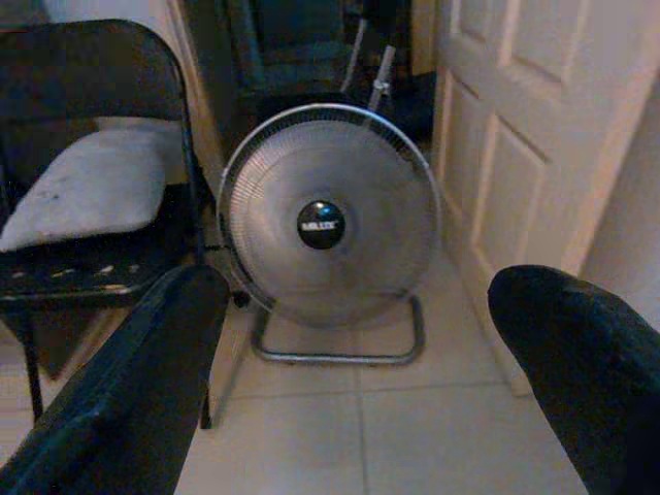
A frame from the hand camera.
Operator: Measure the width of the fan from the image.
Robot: around 42.8 cm
